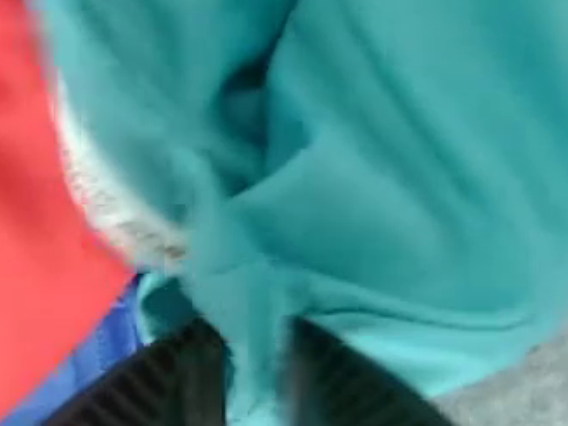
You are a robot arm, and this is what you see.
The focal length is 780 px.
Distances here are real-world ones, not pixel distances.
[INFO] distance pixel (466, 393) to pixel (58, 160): 5.3 inches.
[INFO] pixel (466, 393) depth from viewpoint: 8.4 inches.
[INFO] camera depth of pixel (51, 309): 5.3 inches.
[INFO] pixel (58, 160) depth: 5.0 inches.
